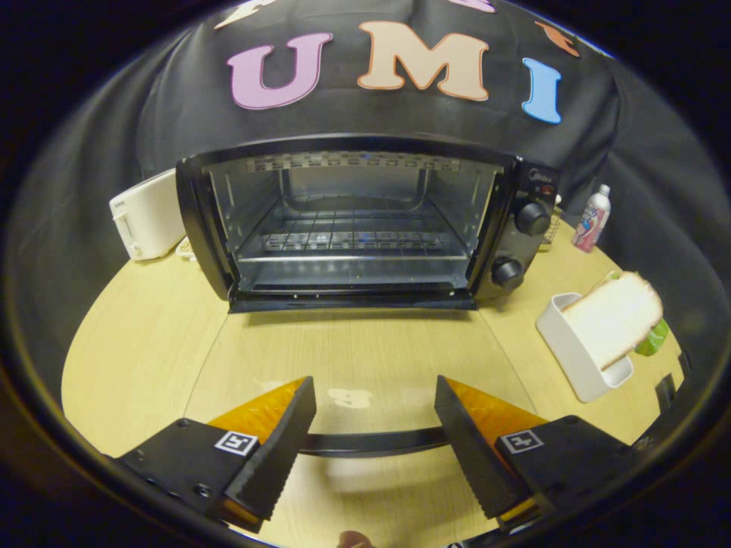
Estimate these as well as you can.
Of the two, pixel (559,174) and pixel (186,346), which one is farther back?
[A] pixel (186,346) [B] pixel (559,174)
[A] pixel (186,346)
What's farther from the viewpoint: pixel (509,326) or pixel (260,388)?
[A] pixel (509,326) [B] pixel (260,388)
[A] pixel (509,326)
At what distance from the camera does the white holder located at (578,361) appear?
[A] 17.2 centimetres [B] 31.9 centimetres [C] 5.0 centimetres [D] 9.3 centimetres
[A] 17.2 centimetres
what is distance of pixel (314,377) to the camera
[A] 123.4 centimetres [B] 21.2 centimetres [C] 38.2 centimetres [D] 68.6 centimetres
[B] 21.2 centimetres
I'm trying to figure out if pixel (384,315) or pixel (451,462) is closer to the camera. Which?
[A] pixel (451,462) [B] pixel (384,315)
[A] pixel (451,462)
